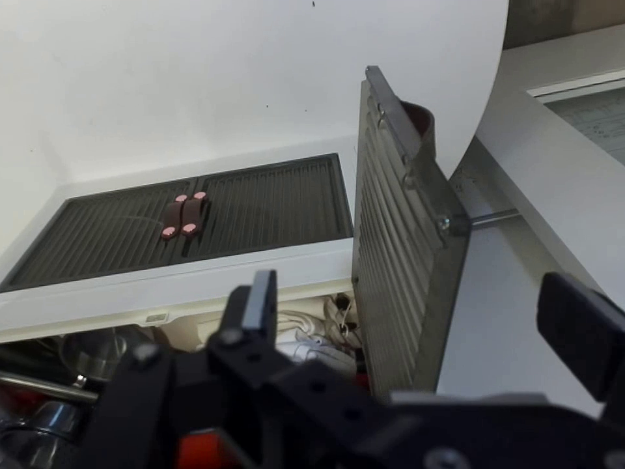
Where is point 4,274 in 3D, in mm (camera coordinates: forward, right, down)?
(549, -352, 46)

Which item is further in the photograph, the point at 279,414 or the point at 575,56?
the point at 575,56

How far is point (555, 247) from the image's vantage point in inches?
25.72

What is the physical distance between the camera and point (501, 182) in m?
0.813

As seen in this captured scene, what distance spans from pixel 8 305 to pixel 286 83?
423mm

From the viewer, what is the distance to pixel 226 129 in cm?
68.6

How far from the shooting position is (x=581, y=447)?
0.261 ft

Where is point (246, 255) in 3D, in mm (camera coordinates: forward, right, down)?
(495, -68, 21)

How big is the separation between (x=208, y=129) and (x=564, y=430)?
65.6 centimetres

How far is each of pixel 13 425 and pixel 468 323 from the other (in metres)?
0.540

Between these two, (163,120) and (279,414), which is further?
(163,120)

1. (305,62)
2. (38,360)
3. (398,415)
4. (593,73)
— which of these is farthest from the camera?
(593,73)

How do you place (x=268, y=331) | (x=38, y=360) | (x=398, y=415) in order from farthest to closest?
1. (x=38, y=360)
2. (x=268, y=331)
3. (x=398, y=415)

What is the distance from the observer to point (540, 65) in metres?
1.233

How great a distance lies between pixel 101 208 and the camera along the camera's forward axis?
2.151 ft

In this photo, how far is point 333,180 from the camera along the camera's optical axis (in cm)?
60.1

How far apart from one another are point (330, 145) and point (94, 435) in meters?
0.618

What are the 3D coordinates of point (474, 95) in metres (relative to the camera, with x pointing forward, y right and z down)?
(0.666, 0.227, -0.194)

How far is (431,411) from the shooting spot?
0.302 feet

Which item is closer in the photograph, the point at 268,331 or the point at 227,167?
the point at 268,331

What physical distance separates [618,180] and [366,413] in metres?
0.797

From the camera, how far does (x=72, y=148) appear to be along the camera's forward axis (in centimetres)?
69.9

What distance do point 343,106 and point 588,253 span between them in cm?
37.6
